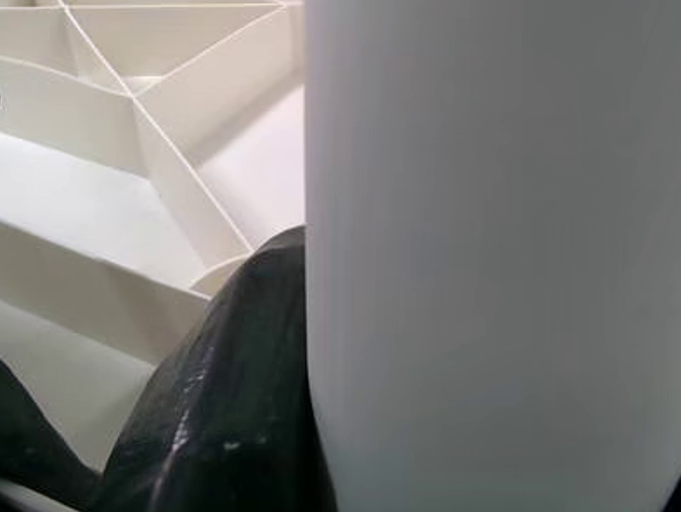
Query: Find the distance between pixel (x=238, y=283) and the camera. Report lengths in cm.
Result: 6.9 cm.
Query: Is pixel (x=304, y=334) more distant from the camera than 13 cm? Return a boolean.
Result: False
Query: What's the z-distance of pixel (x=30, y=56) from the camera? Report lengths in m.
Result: 0.273 m.
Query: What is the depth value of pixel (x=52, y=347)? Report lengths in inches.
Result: 7.2 in.
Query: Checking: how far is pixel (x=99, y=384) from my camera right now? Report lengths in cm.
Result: 17.3 cm.
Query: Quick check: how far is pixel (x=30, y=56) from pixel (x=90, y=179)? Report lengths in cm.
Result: 7.1 cm.
